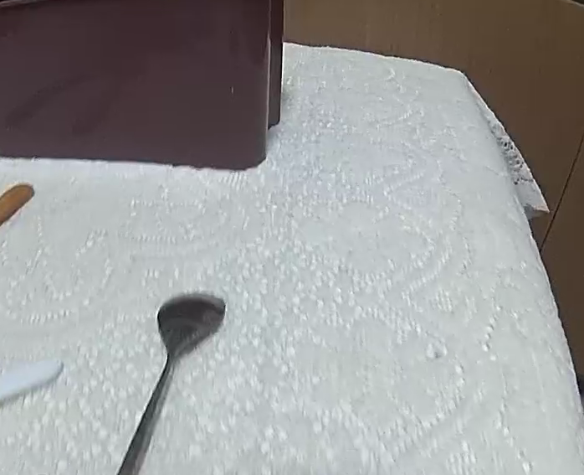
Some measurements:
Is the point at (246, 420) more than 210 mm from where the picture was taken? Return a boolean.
False

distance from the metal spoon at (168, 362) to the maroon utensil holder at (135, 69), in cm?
15.4 cm.

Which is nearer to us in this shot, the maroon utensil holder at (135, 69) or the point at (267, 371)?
The point at (267, 371).

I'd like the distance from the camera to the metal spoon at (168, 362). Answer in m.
0.179 m.

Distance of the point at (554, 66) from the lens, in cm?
44.1 cm.

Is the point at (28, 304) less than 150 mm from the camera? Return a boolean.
False

